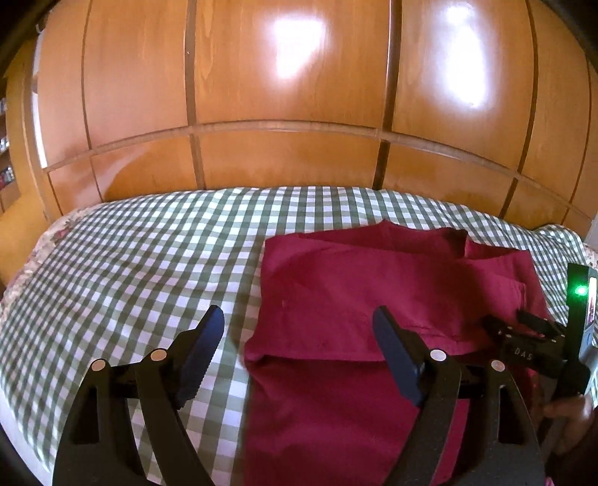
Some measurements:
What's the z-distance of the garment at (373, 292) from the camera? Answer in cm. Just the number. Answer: 21.8
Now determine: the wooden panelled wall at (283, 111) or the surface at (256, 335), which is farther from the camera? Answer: wooden panelled wall at (283, 111)
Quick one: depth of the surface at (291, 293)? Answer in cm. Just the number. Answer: 21.9
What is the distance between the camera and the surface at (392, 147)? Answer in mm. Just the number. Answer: 400
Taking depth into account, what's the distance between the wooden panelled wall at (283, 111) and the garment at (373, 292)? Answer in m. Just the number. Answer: 0.359
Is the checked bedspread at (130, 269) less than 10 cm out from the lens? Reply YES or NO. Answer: NO
